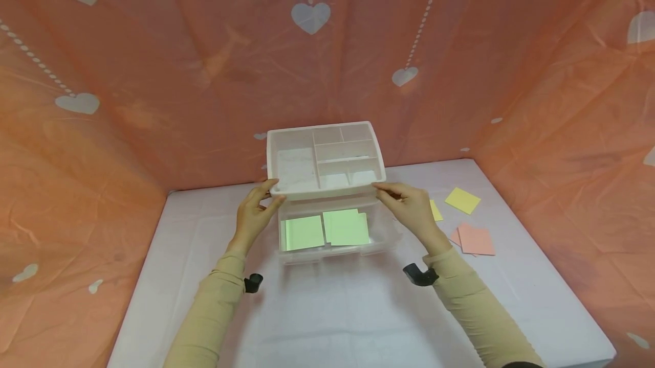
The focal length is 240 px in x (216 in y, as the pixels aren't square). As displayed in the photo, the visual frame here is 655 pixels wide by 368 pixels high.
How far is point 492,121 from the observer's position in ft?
2.085

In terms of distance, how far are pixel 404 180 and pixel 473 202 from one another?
20.4cm

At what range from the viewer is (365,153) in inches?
22.17

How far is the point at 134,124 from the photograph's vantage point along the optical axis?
18.70 inches

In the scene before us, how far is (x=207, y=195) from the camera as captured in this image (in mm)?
766

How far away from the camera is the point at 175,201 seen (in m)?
0.736

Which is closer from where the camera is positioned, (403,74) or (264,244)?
(403,74)

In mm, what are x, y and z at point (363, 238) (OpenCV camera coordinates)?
(67, 125, 492)

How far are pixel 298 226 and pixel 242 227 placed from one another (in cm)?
11.5

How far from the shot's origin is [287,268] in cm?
58.9

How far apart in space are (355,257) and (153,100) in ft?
1.860

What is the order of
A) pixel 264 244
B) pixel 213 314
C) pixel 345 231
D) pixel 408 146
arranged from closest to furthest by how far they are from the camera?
pixel 213 314 < pixel 345 231 < pixel 264 244 < pixel 408 146

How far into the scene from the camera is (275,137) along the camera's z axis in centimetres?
54.0

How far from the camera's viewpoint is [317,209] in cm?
52.7

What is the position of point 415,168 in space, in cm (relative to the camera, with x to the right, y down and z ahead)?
(27.8, -5.3, 80.2)

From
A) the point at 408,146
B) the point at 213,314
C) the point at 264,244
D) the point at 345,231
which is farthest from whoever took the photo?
the point at 408,146

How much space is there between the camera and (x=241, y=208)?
1.526 ft

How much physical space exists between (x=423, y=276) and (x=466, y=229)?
12.03 inches

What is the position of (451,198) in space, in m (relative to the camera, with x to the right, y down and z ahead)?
(0.353, 0.050, 0.710)

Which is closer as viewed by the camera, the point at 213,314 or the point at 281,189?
the point at 213,314

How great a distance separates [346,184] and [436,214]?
1.054 feet

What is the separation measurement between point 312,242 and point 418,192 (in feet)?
0.766
